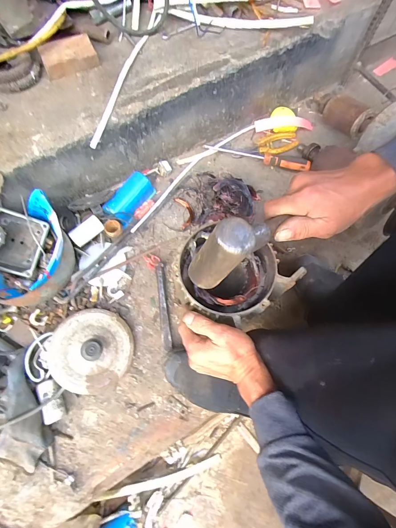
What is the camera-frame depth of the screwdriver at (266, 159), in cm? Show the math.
Edges: (204, 146), (310, 167)
Real size parallel to the image plane ≈ 26.0 cm
Apparent size = √((310 − 204)² + (167 − 146)²) = 108 px
Focal length ≈ 290 px
Depth = focal length × real size ÷ apparent size = 290 × 26.0 ÷ 108 = 69.8 cm
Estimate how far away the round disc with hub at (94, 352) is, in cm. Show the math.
Edges: (45, 351), (134, 351)
Real size parallel to the image plane ≈ 15.9 cm
Apparent size = 134 − 45 = 89 px
Depth = focal length × real size ÷ apparent size = 290 × 15.9 ÷ 89 = 51.8 cm
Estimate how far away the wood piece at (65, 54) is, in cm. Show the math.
Edges: (42, 64), (94, 48)
Real size parallel to the image plane ≈ 10.3 cm
Apparent size = √((94 − 42)² + (64 − 48)²) = 54 px
Depth = focal length × real size ÷ apparent size = 290 × 10.3 ÷ 54 = 55.3 cm
